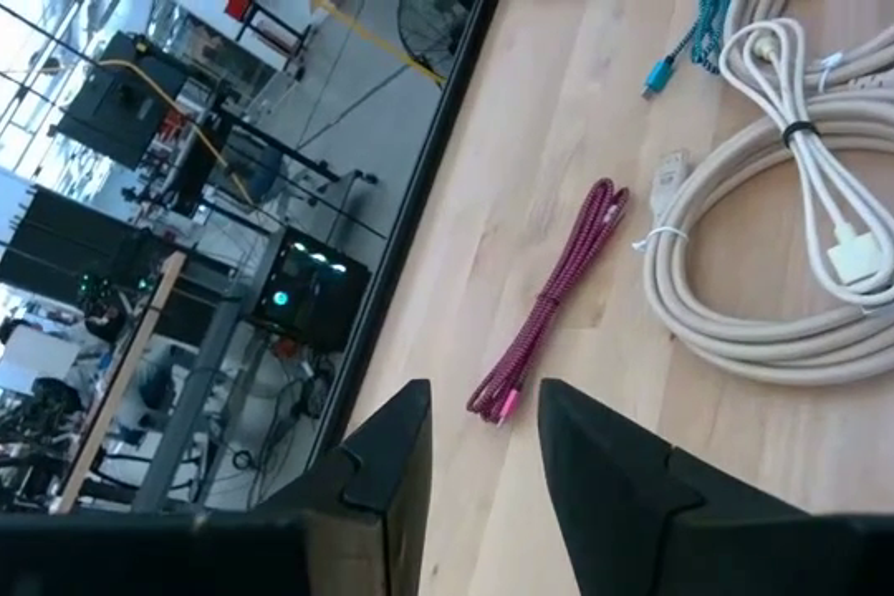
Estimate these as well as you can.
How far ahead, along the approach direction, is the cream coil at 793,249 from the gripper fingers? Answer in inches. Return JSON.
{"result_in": 5.2}
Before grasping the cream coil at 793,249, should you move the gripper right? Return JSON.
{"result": true}
